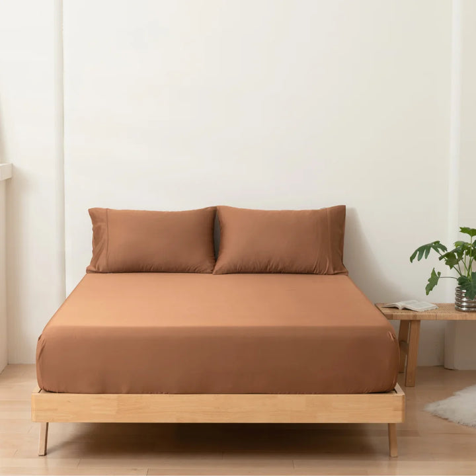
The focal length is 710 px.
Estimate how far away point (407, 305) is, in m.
3.90
